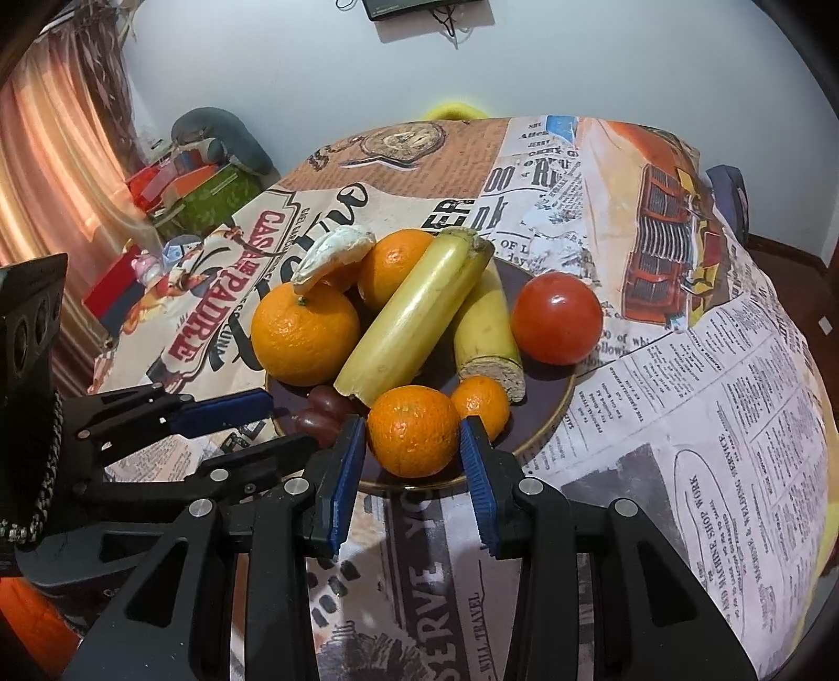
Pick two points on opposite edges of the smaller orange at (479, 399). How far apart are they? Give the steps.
Real span ≈ 2.8 cm
Endpoints: (459, 384), (507, 421)
Span in the image = √((507 − 459)² + (421 − 384)²) = 61 px
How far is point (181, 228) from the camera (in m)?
1.150
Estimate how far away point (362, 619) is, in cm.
10.9
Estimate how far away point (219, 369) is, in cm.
25.0
